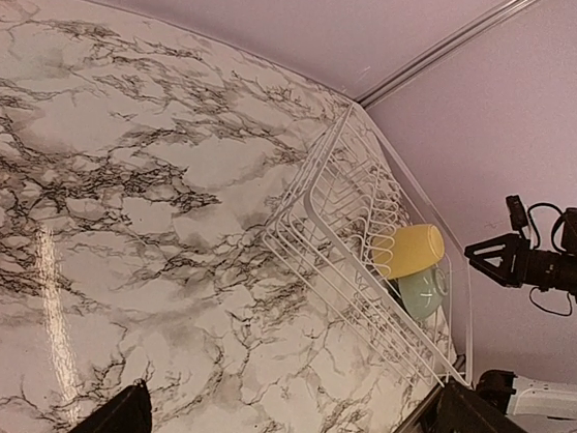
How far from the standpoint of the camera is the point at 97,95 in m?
0.34

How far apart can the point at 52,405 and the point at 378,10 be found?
31.49 inches

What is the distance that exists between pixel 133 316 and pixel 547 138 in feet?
2.75

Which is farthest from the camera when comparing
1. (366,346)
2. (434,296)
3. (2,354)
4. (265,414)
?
(434,296)

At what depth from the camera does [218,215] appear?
0.40 metres

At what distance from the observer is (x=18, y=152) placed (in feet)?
0.84

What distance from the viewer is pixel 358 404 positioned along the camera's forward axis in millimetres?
430

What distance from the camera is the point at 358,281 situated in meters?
0.55

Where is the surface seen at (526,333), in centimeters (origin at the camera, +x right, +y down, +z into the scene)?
(54.4, 26.1, 63.8)

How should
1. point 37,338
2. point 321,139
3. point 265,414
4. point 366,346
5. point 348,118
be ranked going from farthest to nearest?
point 348,118 → point 321,139 → point 366,346 → point 265,414 → point 37,338

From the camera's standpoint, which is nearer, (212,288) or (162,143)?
(212,288)

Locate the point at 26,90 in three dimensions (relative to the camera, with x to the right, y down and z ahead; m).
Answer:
(-0.274, -0.134, 0.279)

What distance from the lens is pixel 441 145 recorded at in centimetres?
80.5

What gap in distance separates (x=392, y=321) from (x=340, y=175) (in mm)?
284

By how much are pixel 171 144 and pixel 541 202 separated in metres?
0.74

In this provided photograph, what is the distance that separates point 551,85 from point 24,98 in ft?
3.12

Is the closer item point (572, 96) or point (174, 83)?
point (174, 83)

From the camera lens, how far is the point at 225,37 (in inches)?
22.73

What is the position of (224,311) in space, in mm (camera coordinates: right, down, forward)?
(-67, 99, 353)

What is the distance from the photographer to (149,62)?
0.42m

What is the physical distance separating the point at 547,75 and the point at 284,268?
0.74m

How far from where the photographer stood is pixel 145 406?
0.297 feet

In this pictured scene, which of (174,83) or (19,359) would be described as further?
(174,83)
